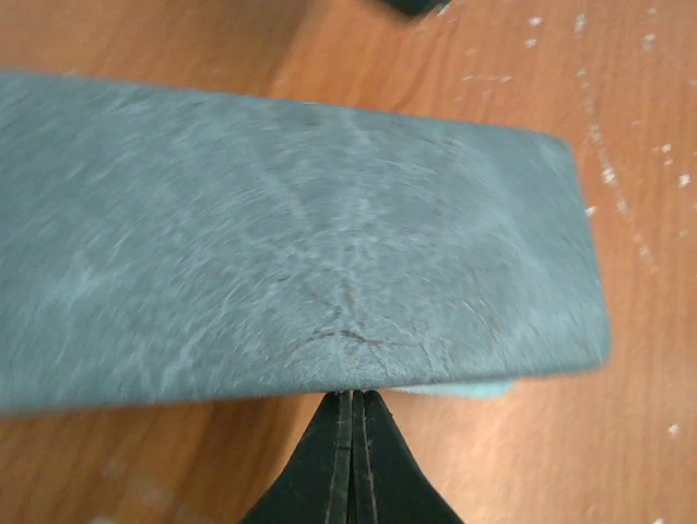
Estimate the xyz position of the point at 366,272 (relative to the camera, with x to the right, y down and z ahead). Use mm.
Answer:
(4, 2, 91)

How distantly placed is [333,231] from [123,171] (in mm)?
44

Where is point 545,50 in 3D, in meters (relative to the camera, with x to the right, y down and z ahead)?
(0.081, -0.087, 0.175)

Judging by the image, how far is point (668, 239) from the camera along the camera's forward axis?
6.57 inches

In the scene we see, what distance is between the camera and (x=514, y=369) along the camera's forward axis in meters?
0.096

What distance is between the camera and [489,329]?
0.095 m

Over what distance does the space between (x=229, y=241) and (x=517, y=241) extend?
0.067 metres

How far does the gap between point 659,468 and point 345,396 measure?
0.123 m

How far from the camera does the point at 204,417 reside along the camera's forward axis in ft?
0.352

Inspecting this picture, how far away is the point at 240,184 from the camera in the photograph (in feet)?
0.293

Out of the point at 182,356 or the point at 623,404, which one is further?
the point at 623,404

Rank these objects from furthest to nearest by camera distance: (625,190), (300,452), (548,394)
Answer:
(625,190) > (548,394) > (300,452)

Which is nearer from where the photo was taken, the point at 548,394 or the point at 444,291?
the point at 444,291

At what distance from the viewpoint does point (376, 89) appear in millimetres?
147

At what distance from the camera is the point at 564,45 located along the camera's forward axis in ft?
0.586

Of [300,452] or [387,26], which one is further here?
[387,26]

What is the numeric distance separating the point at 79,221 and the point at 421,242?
69mm

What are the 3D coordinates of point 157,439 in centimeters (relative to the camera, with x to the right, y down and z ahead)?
(-4.7, 4.3, 10.3)

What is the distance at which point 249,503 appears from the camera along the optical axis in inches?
4.14

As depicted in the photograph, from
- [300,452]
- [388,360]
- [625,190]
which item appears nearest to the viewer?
[300,452]

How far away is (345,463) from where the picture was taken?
66 mm

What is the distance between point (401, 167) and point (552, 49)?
124mm

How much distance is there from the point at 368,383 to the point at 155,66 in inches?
4.41
